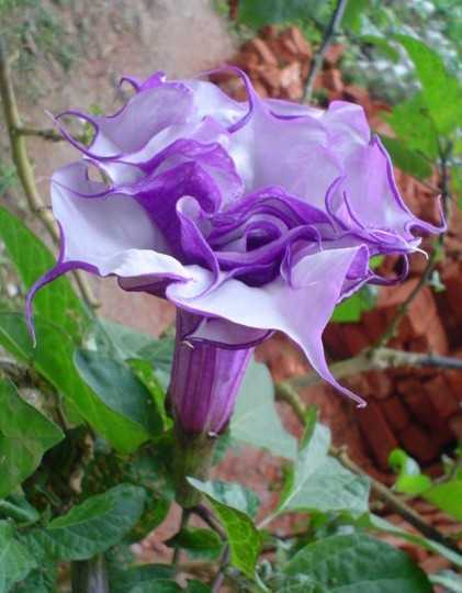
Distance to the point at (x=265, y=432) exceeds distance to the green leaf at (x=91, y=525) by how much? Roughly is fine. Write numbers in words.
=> Twelve centimetres
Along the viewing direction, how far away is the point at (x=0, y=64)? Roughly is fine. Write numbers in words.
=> Sixty-five centimetres
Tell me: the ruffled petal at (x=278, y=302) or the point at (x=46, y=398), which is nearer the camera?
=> The ruffled petal at (x=278, y=302)
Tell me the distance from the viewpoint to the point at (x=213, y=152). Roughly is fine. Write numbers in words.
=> Thirty-nine centimetres
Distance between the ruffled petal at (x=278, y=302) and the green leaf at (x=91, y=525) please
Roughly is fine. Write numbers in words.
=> Thirteen centimetres
